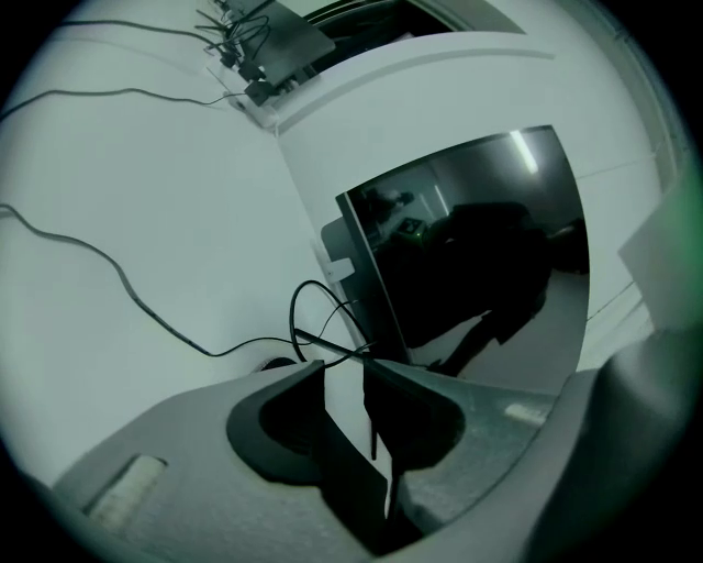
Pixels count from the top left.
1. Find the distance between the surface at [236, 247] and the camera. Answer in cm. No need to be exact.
Roughly 17 centimeters.
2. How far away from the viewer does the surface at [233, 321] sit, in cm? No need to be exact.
Roughly 14 centimeters.
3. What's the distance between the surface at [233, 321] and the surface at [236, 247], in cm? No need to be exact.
Roughly 8 centimeters.
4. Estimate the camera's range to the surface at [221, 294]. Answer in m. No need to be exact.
Roughly 0.14 meters.
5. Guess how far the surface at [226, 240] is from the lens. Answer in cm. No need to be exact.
Roughly 16 centimeters.
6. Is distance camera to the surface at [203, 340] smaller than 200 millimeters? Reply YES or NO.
YES.
